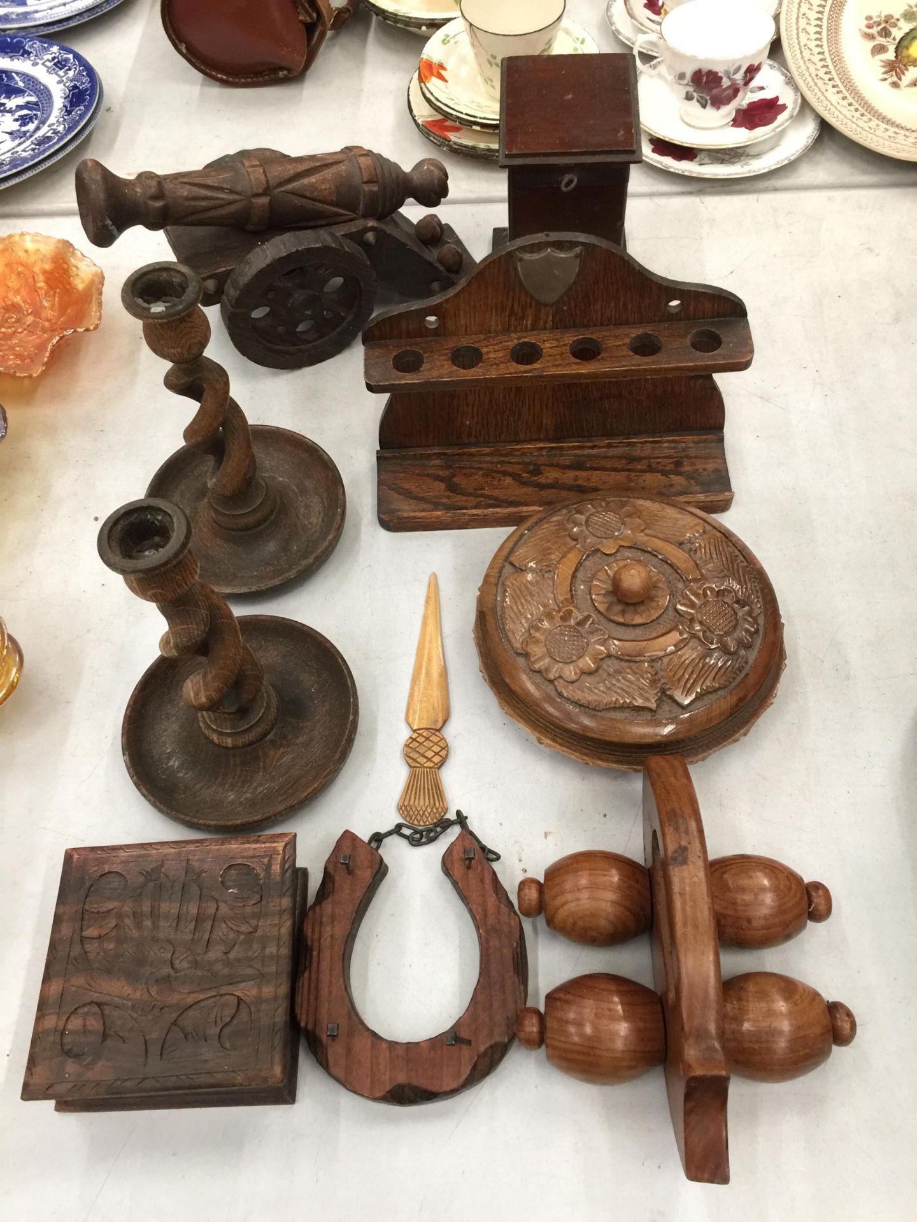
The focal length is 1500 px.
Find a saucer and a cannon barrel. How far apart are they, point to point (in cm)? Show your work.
Saucer: pixel (465, 76), depth ≈ 127.7 cm
Cannon barrel: pixel (256, 193), depth ≈ 107.3 cm
Gap across the image ≈ 21.7 cm
Depth gap = 127.7 − 107.3 = 20.4 cm
Straight-line distance = √(gap across the image² + depth gap²) = √(21.7² + 20.4²) = 29.8 cm
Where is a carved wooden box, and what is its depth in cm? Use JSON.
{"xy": [169, 977], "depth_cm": 86.9}
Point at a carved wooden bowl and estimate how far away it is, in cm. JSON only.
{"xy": [628, 632], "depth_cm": 96.7}
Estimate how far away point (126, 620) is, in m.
1.068
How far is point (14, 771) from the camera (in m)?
1.013
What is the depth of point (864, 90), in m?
1.266
